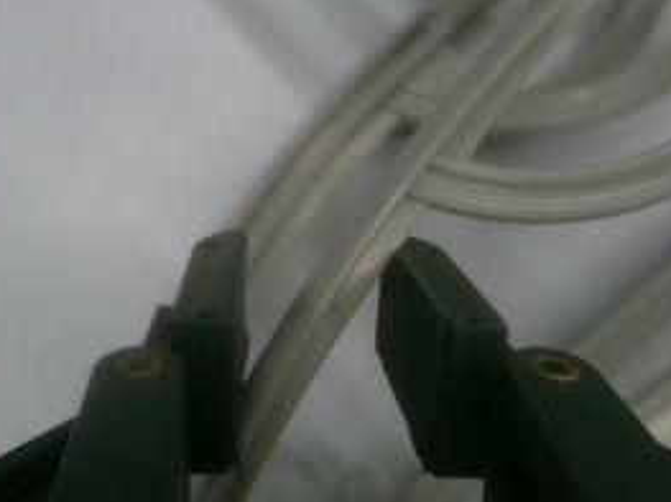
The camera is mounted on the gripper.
Depth reading at the point at (x=419, y=258)? (Unit: centimetres) Return JSON.
=> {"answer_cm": 8.8}
In terms of distance to the camera, which is greater: the point at (x=452, y=352) or the point at (x=82, y=365)? Return JSON.
=> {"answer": "point at (x=82, y=365)"}
Which is further off, the point at (x=539, y=276) or the point at (x=205, y=332)? Return JSON.
=> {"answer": "point at (x=539, y=276)"}
Is the point at (x=113, y=393) more distant from the camera than 4 centimetres? Return JSON.
=> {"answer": true}
Checking: how far is the point at (x=386, y=406) from my camera right now? (Unit: centimetres) Return JSON.
=> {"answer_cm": 15.5}
How far does the point at (x=539, y=276) sit from the point at (x=82, y=365)? (Unit: centimetres) Return JSON.
=> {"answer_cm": 12.9}
Distance between the point at (x=419, y=258) and the point at (x=205, y=332) please
(Unit: centimetres) Return JSON.
=> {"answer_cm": 3.5}
